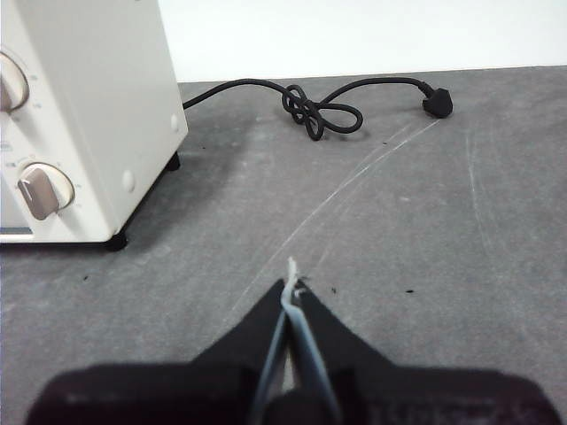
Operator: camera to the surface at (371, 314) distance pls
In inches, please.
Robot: 10.4
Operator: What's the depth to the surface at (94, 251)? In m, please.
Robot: 0.343
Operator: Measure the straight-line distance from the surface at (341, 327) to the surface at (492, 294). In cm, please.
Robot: 21.8
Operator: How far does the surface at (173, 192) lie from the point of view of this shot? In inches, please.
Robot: 16.4
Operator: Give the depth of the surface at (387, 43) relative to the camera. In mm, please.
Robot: 673
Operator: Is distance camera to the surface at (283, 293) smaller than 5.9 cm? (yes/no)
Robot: no
